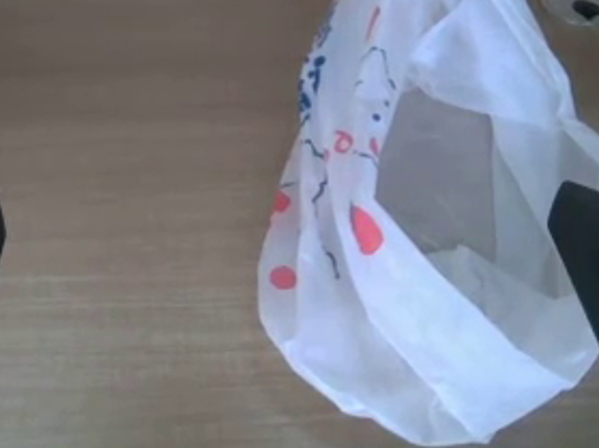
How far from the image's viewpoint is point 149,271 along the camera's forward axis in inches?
17.05

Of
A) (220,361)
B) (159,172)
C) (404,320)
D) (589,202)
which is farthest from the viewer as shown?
(159,172)

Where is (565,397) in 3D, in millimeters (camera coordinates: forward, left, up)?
(426, -147, -99)

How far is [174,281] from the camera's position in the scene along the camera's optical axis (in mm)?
430

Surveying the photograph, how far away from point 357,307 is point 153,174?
17.7 cm

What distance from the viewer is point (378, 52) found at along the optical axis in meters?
0.392

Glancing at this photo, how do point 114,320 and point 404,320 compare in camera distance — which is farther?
point 114,320

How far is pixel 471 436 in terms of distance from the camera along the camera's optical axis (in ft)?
1.251

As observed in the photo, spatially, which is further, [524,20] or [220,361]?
[524,20]

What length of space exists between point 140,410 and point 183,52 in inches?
11.28

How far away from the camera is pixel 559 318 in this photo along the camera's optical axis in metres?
0.405

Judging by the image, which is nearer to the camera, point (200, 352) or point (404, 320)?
point (404, 320)

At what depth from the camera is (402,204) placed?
0.482 metres

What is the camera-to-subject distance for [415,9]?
43.9 centimetres

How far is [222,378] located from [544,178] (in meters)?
0.255

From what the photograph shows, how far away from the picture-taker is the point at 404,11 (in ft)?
1.397

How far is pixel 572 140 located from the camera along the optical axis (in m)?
0.497

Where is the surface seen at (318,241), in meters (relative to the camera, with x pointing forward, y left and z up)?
(0.395, -0.008, -0.010)

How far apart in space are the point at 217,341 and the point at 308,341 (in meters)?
0.064

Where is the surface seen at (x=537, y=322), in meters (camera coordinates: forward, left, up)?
(0.404, -0.125, -0.054)

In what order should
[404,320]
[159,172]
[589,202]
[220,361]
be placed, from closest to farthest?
[589,202] → [404,320] → [220,361] → [159,172]

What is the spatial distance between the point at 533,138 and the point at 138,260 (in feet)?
0.916

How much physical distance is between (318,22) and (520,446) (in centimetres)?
34.9
